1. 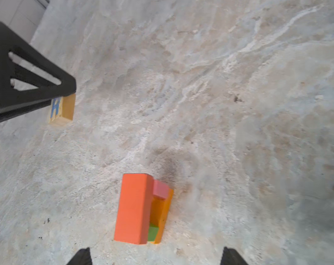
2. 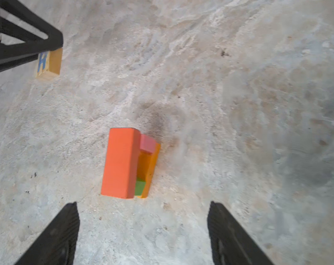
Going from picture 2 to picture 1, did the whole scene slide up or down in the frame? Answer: Down
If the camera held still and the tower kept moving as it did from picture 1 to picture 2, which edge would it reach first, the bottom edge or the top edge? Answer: The top edge
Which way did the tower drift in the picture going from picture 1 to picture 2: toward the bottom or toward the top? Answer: Toward the top
